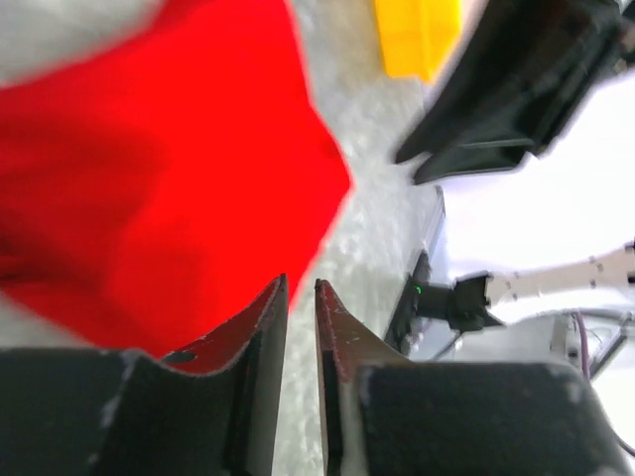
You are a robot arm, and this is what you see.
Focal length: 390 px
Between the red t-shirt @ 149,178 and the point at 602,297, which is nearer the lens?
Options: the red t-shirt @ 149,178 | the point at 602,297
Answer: the red t-shirt @ 149,178
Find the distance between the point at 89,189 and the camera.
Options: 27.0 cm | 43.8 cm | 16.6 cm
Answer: 16.6 cm
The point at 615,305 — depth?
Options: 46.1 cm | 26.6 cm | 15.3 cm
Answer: 46.1 cm
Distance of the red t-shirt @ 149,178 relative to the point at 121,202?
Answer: 1.8 cm
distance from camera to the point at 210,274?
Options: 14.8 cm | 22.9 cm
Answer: 22.9 cm
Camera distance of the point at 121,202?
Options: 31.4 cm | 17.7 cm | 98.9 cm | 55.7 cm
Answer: 17.7 cm
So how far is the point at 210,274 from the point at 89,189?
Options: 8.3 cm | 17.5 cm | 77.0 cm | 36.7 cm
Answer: 8.3 cm
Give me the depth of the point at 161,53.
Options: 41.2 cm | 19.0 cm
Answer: 19.0 cm
